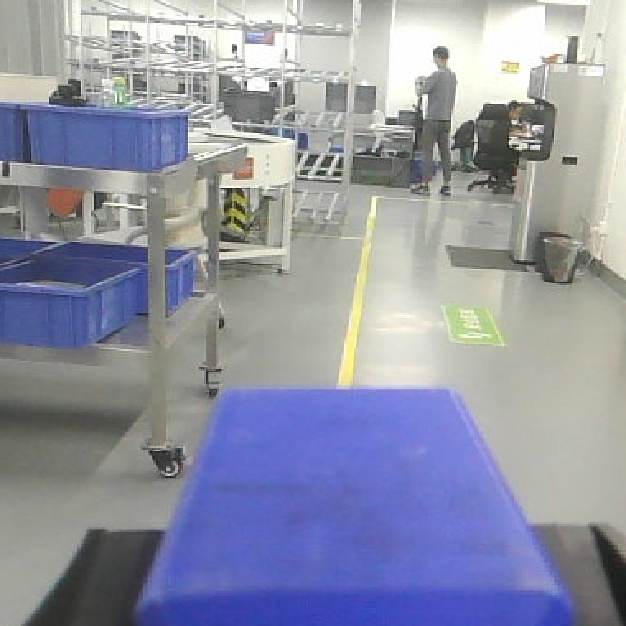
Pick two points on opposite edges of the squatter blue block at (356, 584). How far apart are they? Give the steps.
True size: about 3.8 cm
Endpoints: (145, 584), (562, 584)
Size in the image = 562 - 145 = 417 px
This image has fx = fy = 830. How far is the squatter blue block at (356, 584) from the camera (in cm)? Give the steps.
Distance = focal length * true size / size in the image = 830 * 3.8 / 417 = 7.6 cm
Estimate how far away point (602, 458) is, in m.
2.56
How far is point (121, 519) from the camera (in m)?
2.08
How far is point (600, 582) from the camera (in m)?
0.10
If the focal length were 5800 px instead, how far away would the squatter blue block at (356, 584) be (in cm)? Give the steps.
Distance = focal length * true size / size in the image = 5800 * 3.8 / 417 = 52.9 cm
